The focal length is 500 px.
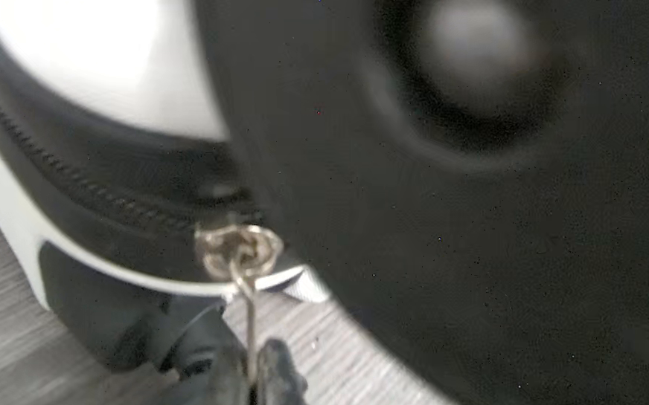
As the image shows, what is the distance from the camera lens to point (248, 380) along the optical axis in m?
0.090

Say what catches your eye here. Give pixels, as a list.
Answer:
- black spinner wheel [598, 48]
- slider [237, 245]

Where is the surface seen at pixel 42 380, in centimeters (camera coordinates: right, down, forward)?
(-9.0, 5.2, 16.1)

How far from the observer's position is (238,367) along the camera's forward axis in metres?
0.093

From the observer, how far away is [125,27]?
2.97 inches

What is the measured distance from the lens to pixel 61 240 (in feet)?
0.366

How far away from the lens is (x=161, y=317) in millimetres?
143

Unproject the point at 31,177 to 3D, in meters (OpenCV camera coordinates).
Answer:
(-0.065, -0.005, 0.104)

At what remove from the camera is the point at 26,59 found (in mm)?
85

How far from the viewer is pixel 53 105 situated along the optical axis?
8.8 centimetres

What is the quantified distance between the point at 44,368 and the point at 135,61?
0.409ft

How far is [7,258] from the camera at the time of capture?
17.6 centimetres
